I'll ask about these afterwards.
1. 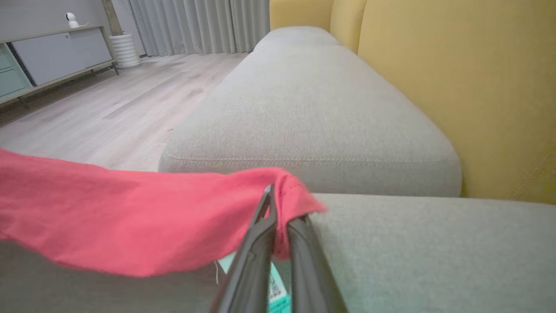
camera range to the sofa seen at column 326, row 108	16.7 inches
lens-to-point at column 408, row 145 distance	13.7 inches
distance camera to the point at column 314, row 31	67.4 inches
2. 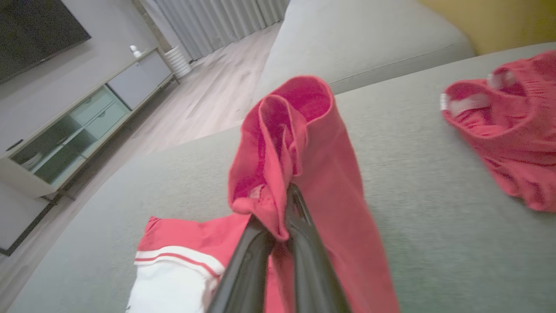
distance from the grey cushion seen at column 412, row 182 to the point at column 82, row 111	95.5 inches
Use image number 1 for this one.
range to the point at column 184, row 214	5.8 inches
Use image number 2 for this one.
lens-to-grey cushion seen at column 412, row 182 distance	8.1 inches
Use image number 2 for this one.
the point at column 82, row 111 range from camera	69.0 inches
